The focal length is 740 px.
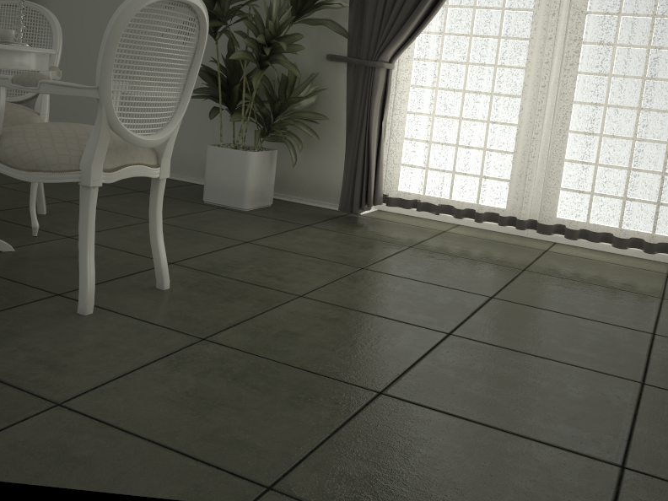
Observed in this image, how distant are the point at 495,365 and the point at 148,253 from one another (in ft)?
5.22

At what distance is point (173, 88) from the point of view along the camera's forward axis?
251cm

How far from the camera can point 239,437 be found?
174cm

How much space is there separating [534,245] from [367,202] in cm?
98

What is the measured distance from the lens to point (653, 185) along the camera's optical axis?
3915mm

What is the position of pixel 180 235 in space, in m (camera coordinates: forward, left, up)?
(3.60, 0.74, 0.07)

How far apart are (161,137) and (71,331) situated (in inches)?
27.5

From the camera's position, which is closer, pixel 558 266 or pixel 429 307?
pixel 429 307

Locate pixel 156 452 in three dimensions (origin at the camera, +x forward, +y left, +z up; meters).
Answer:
(1.63, 0.38, -0.43)

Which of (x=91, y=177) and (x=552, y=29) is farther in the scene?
(x=552, y=29)

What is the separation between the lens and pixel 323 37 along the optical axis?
4616 mm

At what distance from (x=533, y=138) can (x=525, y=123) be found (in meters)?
0.11

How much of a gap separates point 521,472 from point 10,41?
7.12ft

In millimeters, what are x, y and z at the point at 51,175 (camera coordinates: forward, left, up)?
(2317, 893, 235)

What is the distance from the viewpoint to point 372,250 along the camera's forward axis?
374cm

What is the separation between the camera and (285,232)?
3929 mm

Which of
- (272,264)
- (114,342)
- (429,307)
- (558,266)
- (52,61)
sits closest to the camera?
(114,342)

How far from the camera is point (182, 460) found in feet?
5.29

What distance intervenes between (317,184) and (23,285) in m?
2.47

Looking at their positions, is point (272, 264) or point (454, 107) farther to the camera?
point (454, 107)

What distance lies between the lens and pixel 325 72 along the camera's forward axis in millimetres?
4649

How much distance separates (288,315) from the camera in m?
2.62

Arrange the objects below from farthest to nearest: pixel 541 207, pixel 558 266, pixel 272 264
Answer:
pixel 541 207 → pixel 558 266 → pixel 272 264
